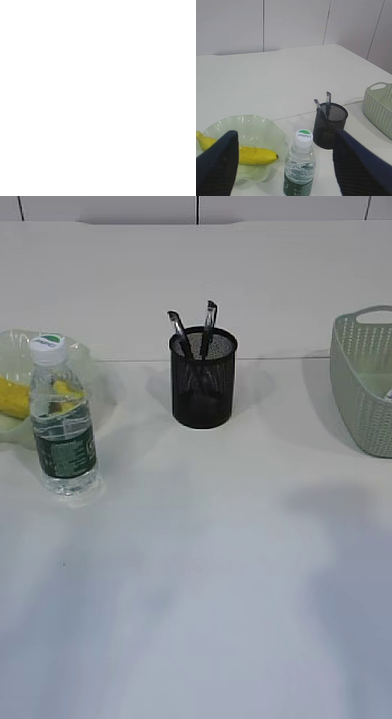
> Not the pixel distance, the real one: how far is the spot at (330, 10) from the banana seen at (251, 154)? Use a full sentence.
From the spot at (330, 10) to the banana seen at (251, 154) it is 102.9 centimeters.
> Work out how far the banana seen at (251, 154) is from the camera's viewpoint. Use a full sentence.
The camera depth at the banana seen at (251, 154) is 48.3 centimeters.
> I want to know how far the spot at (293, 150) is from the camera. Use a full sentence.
The distance between the lens and the spot at (293, 150) is 36.8 centimeters.
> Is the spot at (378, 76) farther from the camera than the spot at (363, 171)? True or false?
true
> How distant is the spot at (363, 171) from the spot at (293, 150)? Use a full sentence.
In the real scene, the spot at (293, 150) and the spot at (363, 171) are separated by 29.4 centimeters, point to point.
